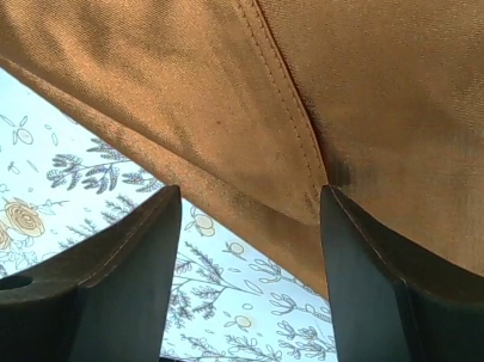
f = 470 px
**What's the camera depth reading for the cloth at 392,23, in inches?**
5.7 in.

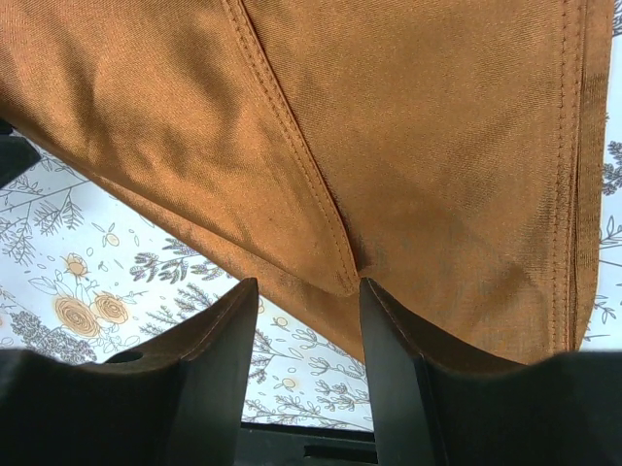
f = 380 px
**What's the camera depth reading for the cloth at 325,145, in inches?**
6.7 in.

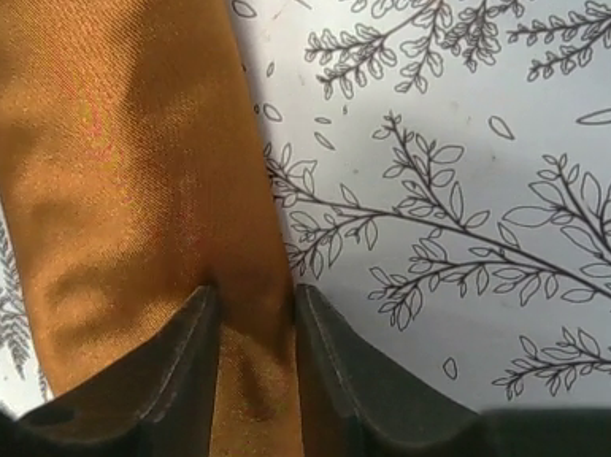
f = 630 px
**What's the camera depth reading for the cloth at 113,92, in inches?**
5.0 in.

